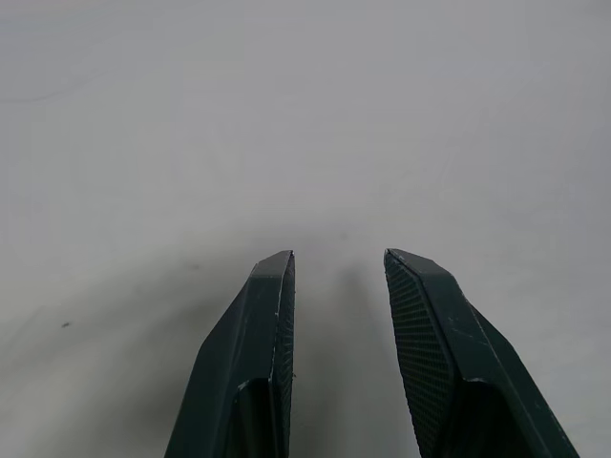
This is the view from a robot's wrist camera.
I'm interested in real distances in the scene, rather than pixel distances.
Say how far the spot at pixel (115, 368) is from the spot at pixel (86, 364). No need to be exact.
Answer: Approx. 1 cm
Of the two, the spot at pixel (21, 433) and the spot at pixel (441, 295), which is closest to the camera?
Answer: The spot at pixel (441, 295)
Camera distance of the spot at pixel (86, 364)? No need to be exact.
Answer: Approx. 11 cm
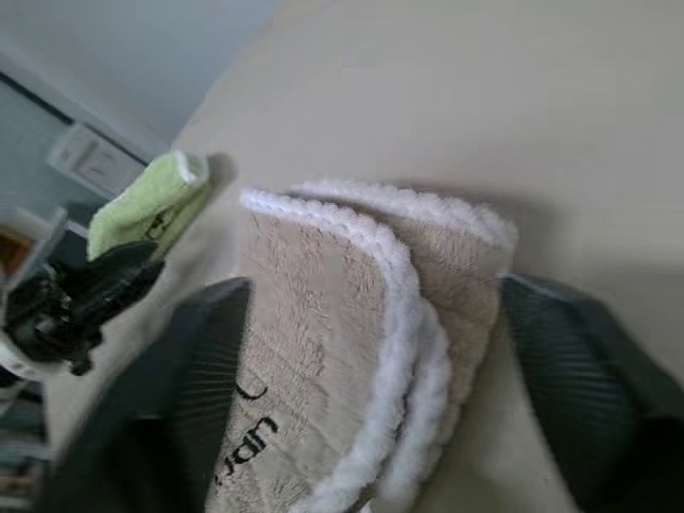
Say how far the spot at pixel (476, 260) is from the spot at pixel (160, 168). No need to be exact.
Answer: Approx. 37 cm
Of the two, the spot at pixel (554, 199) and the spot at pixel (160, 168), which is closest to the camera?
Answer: The spot at pixel (554, 199)
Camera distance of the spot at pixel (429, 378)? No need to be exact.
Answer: Approx. 11 cm
